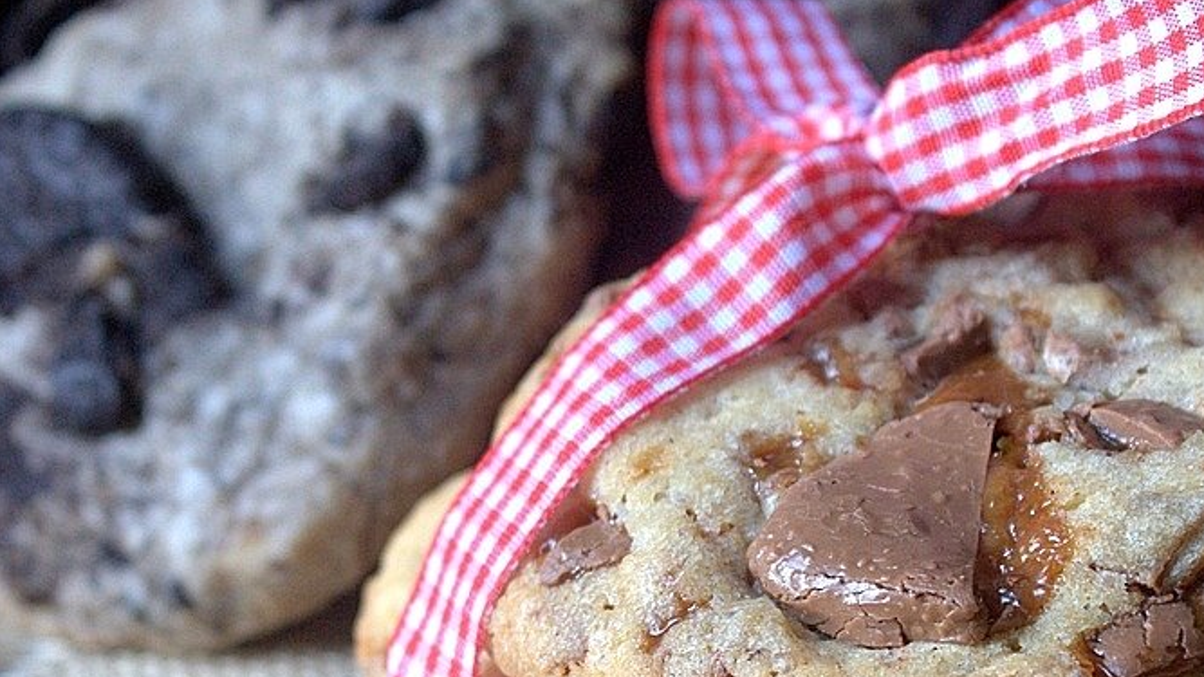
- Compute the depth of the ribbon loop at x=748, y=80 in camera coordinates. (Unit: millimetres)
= 308
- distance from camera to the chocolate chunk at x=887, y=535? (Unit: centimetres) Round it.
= 24
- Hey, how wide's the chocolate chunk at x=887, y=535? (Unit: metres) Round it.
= 0.02
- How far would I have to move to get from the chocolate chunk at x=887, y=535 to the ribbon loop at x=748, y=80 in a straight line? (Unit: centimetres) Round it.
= 8
